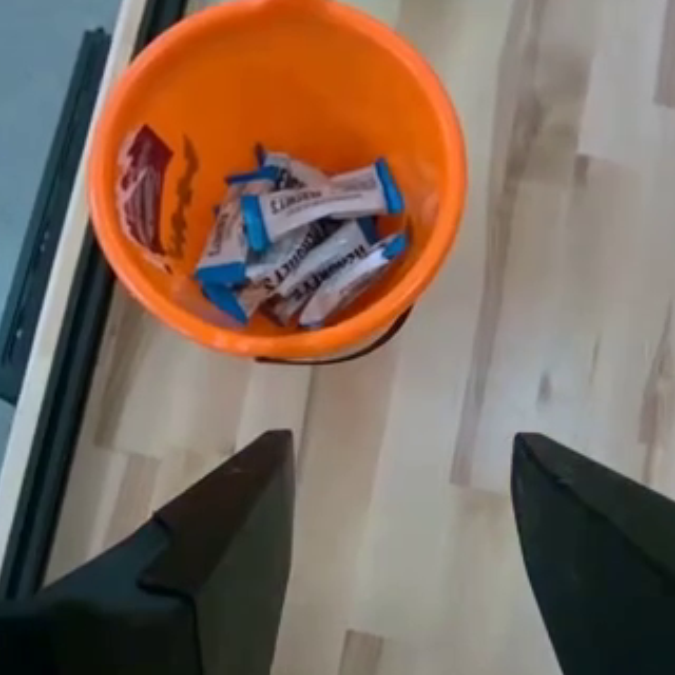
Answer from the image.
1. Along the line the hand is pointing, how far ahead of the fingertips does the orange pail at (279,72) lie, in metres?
0.285 metres.
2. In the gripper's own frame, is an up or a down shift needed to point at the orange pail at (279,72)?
Up.
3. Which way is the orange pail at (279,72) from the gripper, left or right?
Left.
